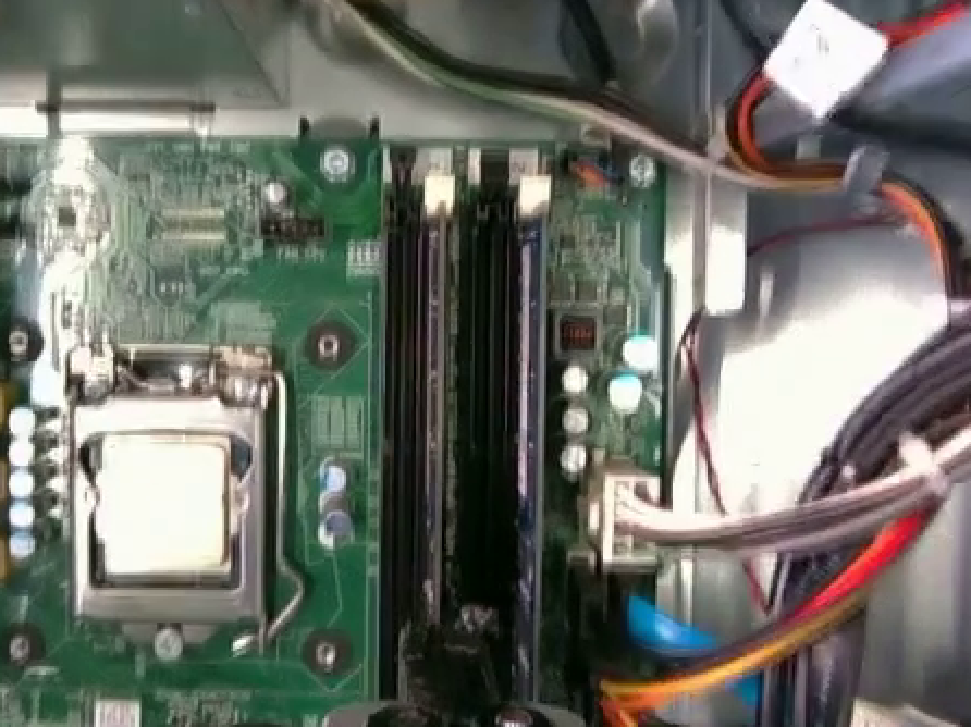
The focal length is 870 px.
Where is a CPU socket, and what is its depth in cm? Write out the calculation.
Pixel: (168, 493)
Edge pixels: (168, 347), (168, 621)
Size in the image = 621 - 347 = 274 px
Physical size ~ 6.5 cm
Depth = focal length * physical size / size in the image = 870 * 6.5 / 274 = 20.6 cm
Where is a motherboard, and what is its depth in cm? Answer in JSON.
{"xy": [105, 440], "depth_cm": 20.3}
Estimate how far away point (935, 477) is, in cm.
15.0
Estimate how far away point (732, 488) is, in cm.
22.2
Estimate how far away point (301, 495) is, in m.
0.21
